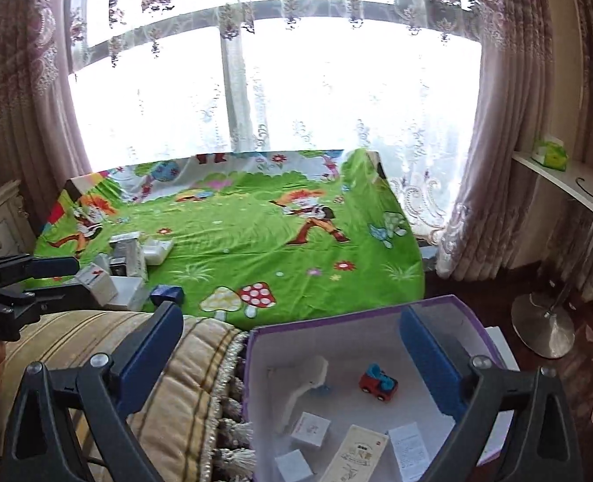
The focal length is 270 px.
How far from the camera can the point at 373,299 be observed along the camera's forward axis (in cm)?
37.0

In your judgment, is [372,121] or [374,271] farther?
[372,121]

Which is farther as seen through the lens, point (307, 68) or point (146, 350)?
point (307, 68)

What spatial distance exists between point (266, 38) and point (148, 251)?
0.72m

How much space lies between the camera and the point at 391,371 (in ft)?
1.22

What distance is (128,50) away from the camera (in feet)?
2.06

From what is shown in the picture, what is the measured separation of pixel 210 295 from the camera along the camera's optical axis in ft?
1.30

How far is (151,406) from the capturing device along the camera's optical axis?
0.512ft

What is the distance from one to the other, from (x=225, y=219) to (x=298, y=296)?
0.29m

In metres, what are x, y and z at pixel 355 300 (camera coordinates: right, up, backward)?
(0.083, -0.085, -0.371)

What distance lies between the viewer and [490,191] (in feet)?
2.65

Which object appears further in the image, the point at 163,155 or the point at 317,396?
the point at 163,155

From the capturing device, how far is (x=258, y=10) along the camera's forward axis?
0.62 m

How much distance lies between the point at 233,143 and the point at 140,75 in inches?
17.22

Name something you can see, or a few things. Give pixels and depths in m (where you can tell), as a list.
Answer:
- green cartoon sheet (270, 252): 0.478 m
- white shelf (588, 199)
- wide window (270, 75)

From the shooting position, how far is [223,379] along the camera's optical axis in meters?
0.24

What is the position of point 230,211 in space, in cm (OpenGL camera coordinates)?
(-15.5, 7.0, -62.6)

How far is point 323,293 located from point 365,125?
0.68 metres
